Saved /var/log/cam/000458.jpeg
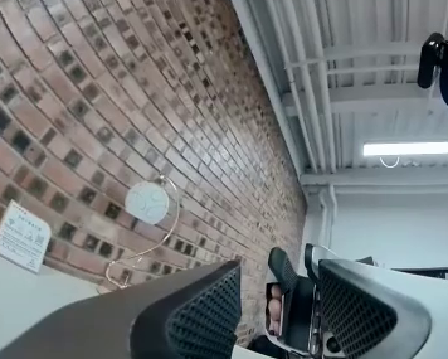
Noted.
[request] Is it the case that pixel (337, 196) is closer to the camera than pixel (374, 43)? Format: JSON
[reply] {"estimate": false}
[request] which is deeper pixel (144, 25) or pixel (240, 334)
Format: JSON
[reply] {"estimate": "pixel (240, 334)"}
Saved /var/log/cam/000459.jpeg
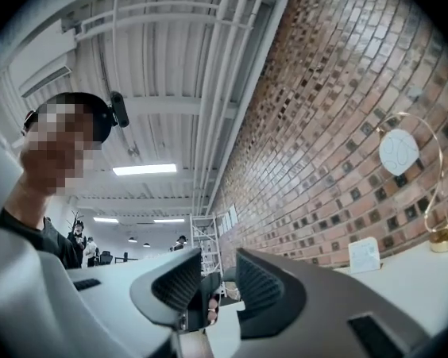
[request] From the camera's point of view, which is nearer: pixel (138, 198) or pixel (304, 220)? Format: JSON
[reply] {"estimate": "pixel (304, 220)"}
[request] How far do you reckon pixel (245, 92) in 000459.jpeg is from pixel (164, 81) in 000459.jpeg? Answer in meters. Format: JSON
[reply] {"estimate_m": 1.11}
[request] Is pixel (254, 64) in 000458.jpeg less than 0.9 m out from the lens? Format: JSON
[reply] {"estimate": false}
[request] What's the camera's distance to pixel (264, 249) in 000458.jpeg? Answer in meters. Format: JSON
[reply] {"estimate_m": 1.69}
